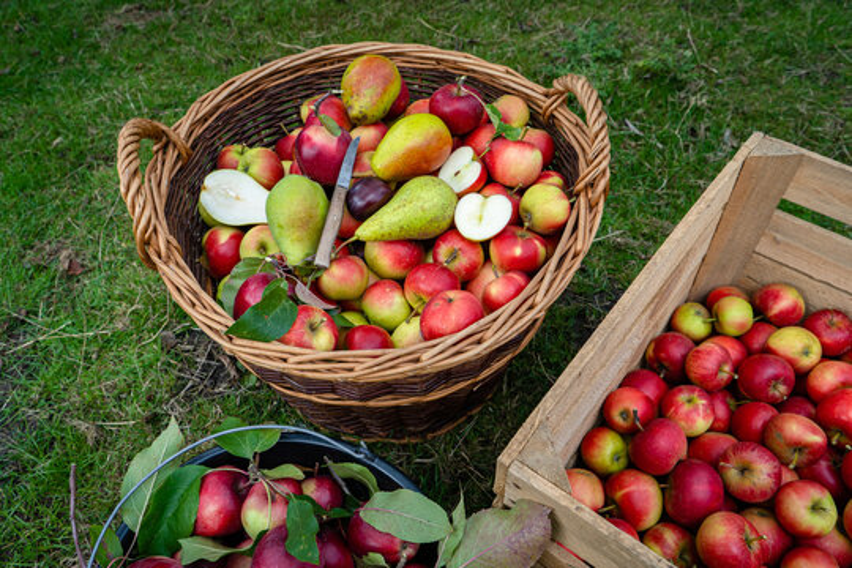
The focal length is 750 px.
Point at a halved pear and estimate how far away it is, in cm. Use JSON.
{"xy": [234, 198], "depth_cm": 89.6}
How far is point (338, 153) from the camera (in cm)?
85.6
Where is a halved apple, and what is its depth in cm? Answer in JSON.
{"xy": [482, 216], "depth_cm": 83.8}
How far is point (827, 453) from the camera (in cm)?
79.2
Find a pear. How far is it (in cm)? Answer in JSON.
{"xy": [412, 212], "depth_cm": 81.9}
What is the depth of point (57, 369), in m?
1.044
